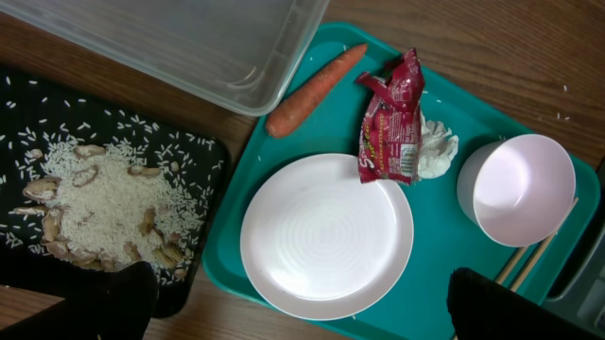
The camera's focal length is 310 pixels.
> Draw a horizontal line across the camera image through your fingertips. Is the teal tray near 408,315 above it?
no
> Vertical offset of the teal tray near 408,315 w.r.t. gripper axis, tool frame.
down by 25.7 centimeters
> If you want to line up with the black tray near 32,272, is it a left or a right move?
left
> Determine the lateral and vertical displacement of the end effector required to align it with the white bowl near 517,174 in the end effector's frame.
right by 25.6 centimeters, then down by 9.1 centimeters
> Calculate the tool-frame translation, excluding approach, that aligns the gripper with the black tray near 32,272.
left by 26.7 centimeters, then down by 15.0 centimeters
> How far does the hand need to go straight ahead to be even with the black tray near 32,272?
~15.4 centimeters
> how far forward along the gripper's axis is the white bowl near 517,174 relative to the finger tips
~25.4 centimeters
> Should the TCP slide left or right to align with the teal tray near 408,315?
right
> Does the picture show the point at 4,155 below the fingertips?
no
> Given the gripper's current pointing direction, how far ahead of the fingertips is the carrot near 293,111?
~21.6 centimeters
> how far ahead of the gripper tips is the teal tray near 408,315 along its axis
~19.1 centimeters
